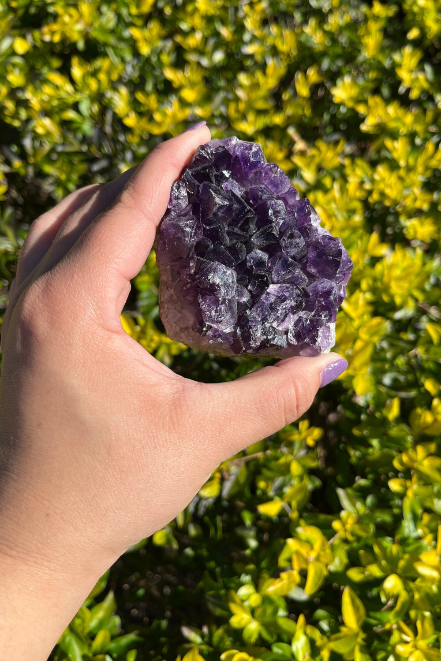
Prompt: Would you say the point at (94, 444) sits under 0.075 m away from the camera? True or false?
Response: false

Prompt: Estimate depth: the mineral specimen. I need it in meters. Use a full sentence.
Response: The camera is separated from the mineral specimen by 0.205 m.

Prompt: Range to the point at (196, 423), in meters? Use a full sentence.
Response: The point at (196, 423) lies at roughly 0.185 m from the camera.

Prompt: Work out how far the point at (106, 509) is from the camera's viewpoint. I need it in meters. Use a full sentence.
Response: The z-distance from the camera to the point at (106, 509) is 0.180 m.

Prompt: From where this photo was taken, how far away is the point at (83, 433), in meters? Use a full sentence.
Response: The camera is separated from the point at (83, 433) by 0.178 m.

